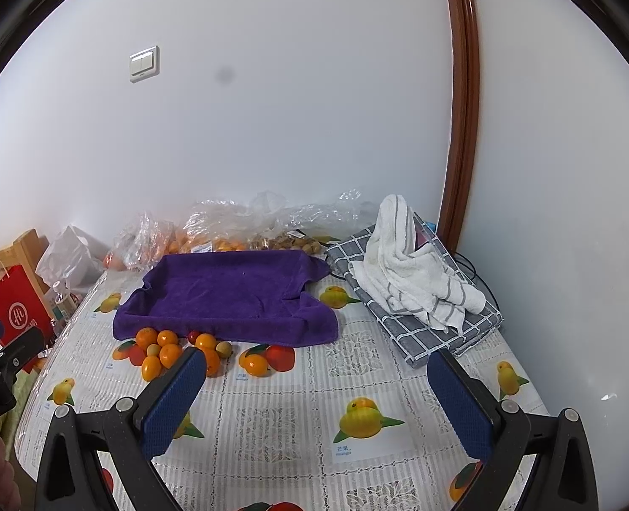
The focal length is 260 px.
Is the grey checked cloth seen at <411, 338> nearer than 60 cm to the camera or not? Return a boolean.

True

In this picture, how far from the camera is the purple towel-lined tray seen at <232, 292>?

47.3 cm.

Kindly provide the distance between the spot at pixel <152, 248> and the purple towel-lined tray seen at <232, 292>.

26.3 cm.

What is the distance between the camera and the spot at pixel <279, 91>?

50.8 cm.

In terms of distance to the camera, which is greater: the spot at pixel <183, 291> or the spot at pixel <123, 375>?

The spot at pixel <183, 291>.

